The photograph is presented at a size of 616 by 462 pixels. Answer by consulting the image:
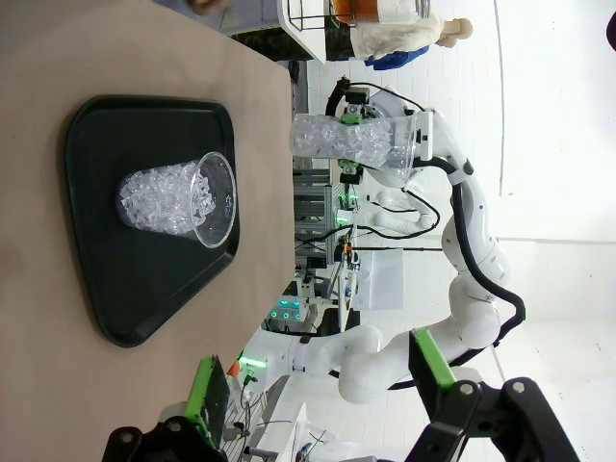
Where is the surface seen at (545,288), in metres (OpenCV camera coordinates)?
(2.595, 0.422, 3.343)

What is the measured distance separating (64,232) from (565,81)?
405.0 centimetres

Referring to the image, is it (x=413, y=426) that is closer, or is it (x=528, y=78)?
(x=413, y=426)

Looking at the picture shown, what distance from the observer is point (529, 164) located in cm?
303.8

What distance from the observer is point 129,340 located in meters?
0.343

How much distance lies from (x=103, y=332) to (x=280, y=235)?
0.611 metres

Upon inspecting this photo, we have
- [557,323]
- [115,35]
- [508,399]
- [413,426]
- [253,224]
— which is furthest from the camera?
[557,323]

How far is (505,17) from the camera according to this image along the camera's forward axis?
2.583 m

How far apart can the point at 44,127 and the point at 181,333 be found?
341 mm

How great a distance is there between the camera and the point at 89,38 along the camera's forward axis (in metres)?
0.236

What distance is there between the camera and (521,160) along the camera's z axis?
305.7 centimetres

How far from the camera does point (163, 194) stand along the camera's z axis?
0.295 meters

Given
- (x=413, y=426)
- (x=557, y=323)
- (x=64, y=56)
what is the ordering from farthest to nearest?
1. (x=557, y=323)
2. (x=413, y=426)
3. (x=64, y=56)

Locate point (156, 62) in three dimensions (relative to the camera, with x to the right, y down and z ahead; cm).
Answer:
(-19.1, -22.5, 34.1)

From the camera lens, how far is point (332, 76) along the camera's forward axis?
3396 mm

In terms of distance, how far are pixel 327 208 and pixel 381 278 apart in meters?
0.748

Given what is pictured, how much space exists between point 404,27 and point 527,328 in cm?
325.2

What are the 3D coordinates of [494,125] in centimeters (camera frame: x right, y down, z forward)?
(179.4, -126.9, 304.2)

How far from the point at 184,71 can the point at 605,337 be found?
4.368 metres

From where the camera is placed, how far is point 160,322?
39.7 centimetres

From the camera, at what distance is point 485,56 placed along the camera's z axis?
2.822 m

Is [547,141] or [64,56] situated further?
[547,141]
